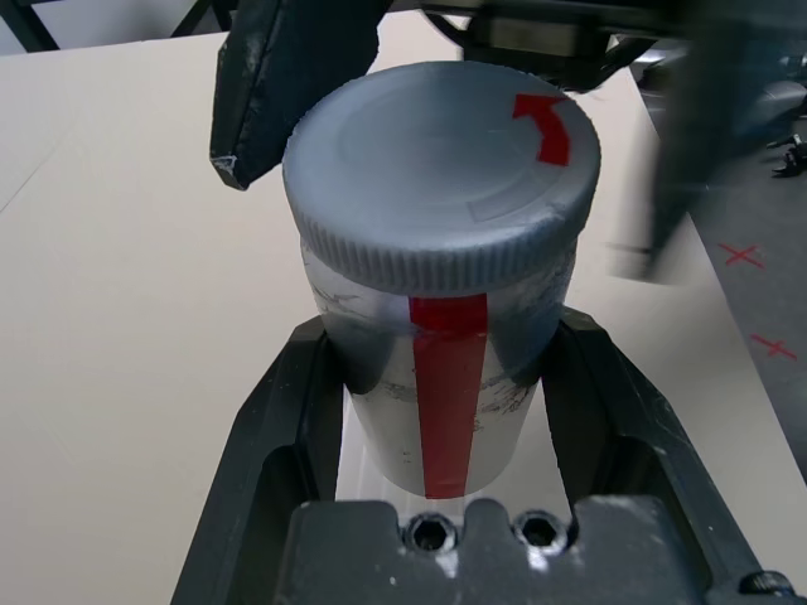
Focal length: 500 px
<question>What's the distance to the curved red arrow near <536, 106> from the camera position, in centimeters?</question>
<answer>7.9 centimeters</answer>
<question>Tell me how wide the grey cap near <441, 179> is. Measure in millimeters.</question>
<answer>46 millimeters</answer>
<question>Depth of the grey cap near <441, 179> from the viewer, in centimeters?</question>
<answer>7.1 centimeters</answer>
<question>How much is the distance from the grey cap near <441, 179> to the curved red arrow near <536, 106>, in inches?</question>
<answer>0.9 inches</answer>
